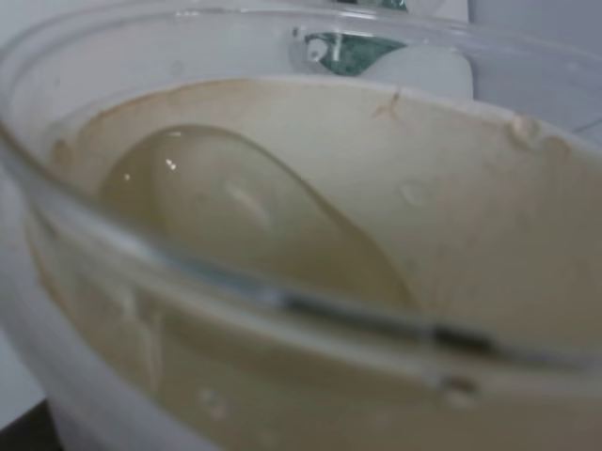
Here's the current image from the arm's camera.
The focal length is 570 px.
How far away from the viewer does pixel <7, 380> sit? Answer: ~189 mm.
